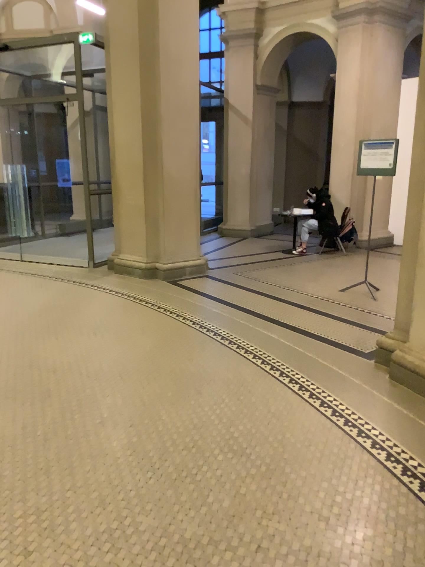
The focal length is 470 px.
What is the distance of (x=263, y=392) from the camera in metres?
3.23

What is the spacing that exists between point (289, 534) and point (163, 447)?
2.82 ft

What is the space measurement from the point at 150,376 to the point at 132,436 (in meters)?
0.80

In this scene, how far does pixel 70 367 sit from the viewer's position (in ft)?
11.8

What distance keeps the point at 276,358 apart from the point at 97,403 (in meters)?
1.48

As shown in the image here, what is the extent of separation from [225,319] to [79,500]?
9.06 ft

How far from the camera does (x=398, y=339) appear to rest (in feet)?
11.6

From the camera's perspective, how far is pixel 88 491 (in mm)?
2219

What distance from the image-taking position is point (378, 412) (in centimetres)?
297

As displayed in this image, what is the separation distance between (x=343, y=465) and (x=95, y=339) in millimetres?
2491

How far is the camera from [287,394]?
3.20 metres

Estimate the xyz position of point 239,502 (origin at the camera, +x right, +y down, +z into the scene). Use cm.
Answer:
(13, 104, 216)

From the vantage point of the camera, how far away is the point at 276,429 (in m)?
2.77

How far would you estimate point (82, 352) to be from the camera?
3.88 meters

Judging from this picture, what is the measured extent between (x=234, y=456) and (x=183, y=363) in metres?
1.28

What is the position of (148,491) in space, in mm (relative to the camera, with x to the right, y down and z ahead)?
(-301, 1020, 2232)

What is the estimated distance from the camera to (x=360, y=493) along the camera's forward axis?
87.4 inches

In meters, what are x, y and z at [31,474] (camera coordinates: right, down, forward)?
(-0.90, 0.98, 2.34)
